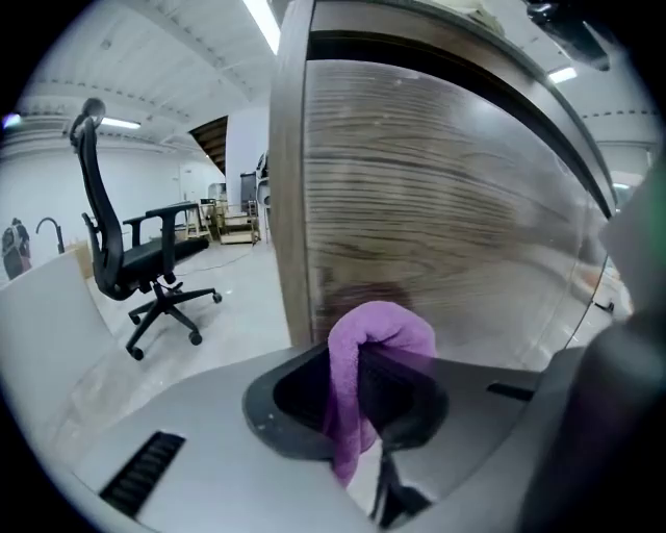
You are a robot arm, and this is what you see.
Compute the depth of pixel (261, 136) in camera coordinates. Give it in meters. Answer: 2.090 m
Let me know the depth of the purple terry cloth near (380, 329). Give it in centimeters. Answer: 8.7 cm
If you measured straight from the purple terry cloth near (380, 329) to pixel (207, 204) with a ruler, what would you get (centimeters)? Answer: 326.6 cm
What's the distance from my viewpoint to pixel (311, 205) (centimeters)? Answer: 7.5 cm
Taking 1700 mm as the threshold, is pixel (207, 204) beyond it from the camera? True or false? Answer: true
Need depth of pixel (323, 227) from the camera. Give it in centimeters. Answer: 8.0 cm
